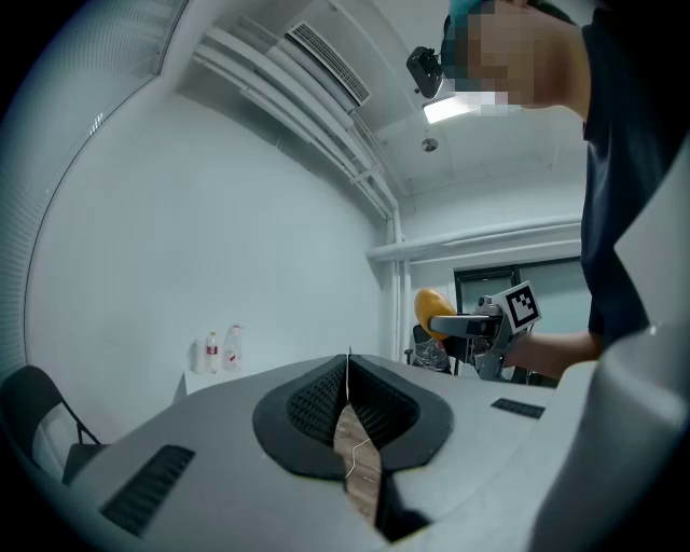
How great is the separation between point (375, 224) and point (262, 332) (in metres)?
2.538

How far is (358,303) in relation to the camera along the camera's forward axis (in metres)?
2.197

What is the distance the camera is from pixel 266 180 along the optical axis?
1.252 metres

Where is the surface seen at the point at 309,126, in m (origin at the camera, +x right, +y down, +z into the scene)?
(-0.343, -1.424, 1.221)

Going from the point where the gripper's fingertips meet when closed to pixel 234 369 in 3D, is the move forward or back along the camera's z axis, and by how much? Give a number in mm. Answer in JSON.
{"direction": "forward", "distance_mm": 734}

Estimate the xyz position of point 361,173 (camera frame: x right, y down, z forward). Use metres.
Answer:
(0.199, -1.275, 1.834)

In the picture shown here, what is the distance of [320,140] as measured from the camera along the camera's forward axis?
1.392 meters

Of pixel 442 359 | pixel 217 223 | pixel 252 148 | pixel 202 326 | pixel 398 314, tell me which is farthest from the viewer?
pixel 398 314

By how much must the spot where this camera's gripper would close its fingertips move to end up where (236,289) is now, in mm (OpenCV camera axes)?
(-768, 49, 897)

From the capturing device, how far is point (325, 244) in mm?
1791

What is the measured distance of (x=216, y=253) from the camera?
91.1cm

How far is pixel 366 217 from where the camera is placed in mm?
2654

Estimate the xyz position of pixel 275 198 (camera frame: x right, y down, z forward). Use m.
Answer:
(-0.633, -0.685, 1.321)

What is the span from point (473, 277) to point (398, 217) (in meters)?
1.514

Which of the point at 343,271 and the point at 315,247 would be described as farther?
the point at 343,271

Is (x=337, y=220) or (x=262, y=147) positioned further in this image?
(x=337, y=220)

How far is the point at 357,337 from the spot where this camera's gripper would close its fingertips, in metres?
2.142

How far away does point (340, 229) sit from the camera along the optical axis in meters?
2.041

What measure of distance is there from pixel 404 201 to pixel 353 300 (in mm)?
1967

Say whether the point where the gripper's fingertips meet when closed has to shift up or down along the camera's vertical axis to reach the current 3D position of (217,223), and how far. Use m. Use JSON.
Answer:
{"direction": "up", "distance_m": 0.406}

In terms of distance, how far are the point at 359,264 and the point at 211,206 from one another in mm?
1858

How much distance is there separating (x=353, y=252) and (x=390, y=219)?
103.3 centimetres

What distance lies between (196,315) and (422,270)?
2.689m

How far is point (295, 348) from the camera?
1.339m

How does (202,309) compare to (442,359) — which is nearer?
(202,309)

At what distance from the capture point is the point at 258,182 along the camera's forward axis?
1185mm

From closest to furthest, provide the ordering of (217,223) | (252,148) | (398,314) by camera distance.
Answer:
1. (217,223)
2. (252,148)
3. (398,314)
